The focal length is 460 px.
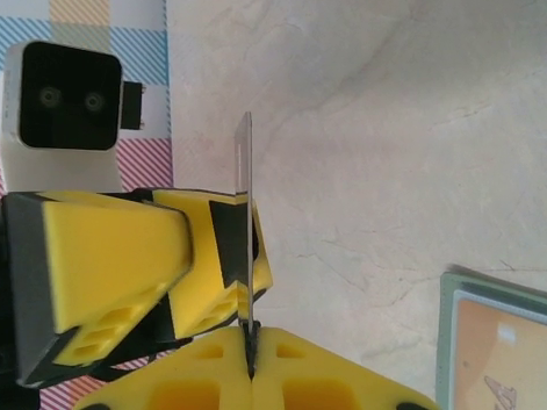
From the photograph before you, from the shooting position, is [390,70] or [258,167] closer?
[390,70]

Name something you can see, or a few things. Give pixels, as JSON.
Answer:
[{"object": "card", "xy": [247, 203]}]

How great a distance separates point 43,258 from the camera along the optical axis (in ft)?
0.390

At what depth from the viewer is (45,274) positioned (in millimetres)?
117

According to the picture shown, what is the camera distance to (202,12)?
542mm

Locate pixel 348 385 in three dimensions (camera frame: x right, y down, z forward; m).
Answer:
(0.011, 0.027, 0.070)

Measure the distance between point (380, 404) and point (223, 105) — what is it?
1.550 feet

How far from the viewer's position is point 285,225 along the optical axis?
412mm

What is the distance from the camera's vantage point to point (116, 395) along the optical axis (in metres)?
0.066

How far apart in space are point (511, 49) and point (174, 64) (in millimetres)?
519

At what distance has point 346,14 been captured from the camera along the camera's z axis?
1.040 feet

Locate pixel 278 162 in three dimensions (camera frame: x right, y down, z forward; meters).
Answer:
(0.004, -0.039, 0.415)

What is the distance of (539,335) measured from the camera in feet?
0.700

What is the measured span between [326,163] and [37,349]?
0.262 metres

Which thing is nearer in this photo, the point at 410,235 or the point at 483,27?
the point at 483,27

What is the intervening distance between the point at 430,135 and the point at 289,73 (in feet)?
0.525

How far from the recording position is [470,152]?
244 mm

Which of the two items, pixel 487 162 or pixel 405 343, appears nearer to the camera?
pixel 487 162
